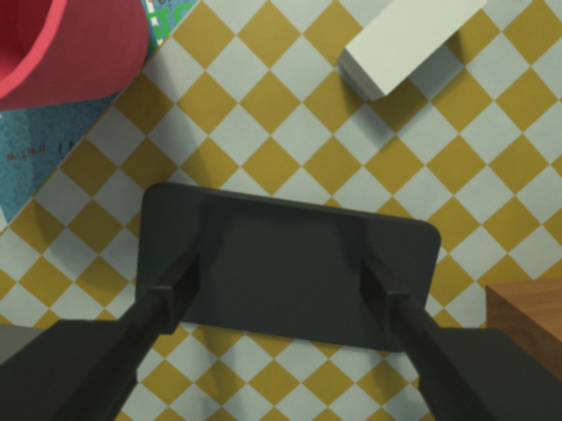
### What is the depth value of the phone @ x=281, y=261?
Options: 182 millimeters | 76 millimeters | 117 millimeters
182 millimeters

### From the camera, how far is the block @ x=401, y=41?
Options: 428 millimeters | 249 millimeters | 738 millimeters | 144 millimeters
144 millimeters

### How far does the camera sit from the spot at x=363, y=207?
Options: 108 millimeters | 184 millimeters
184 millimeters

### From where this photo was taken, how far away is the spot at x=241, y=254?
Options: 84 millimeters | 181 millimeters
181 millimeters

